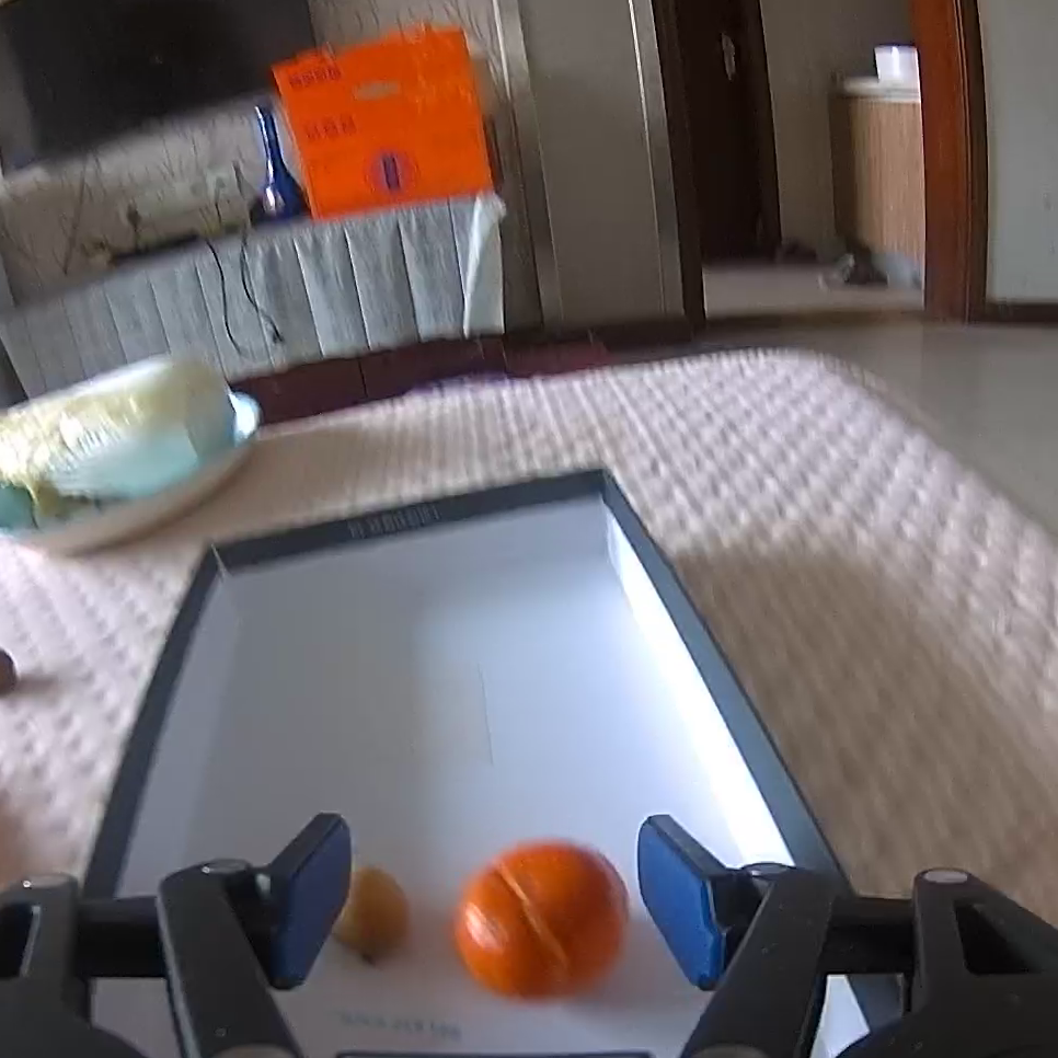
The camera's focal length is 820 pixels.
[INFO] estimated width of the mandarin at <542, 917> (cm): 3.7
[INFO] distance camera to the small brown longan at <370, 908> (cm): 18.8
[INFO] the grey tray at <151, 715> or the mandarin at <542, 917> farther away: grey tray
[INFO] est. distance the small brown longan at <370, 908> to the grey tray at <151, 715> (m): 0.105
